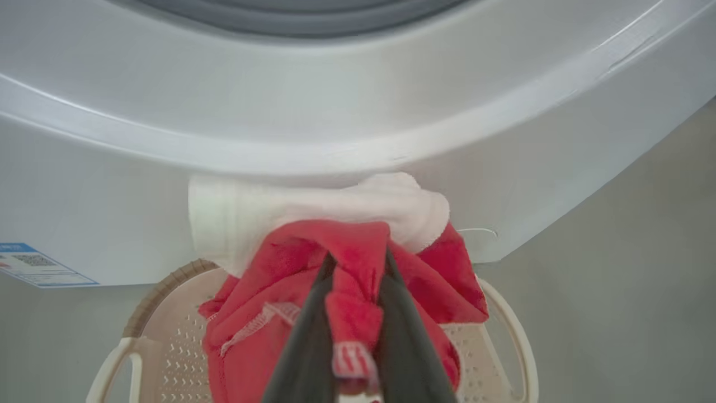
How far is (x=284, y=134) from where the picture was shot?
20.1cm

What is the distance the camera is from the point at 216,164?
0.208m

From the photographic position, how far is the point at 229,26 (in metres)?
0.146

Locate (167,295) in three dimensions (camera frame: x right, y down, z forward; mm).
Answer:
(-153, 67, 212)

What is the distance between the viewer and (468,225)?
10.84 inches

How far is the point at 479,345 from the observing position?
259mm

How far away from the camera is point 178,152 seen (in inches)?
7.71

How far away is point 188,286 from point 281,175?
12.1 centimetres

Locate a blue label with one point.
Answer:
[33, 266]

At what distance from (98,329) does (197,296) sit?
19.5 centimetres

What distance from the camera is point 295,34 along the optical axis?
0.151 meters

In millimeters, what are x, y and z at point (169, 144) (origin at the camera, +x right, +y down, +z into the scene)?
(-137, -49, 193)

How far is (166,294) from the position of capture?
0.695 feet

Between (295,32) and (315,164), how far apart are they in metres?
0.088
